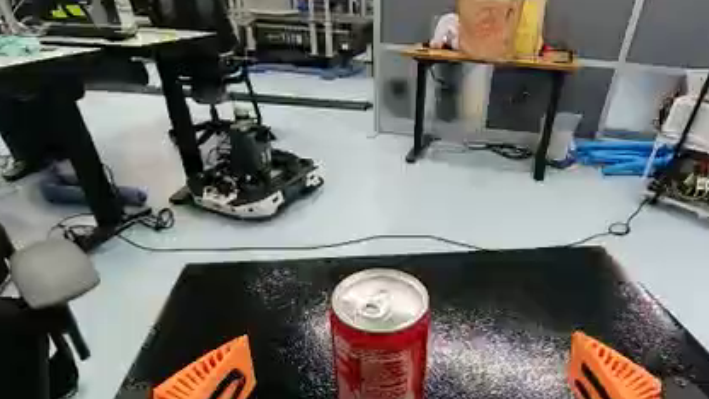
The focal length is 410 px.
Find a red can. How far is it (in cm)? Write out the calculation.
Position in the image: (382, 384)
Edge pixels: (333, 357), (426, 357)
Size in pixels = 426 - 333 = 93 px
True size: about 5.2 cm
Distance = focal length * true size / size in pixels = 410 * 5.2 / 93 = 22.9 cm
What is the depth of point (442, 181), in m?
2.63
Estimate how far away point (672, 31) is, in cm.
255.2
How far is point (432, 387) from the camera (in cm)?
30.4
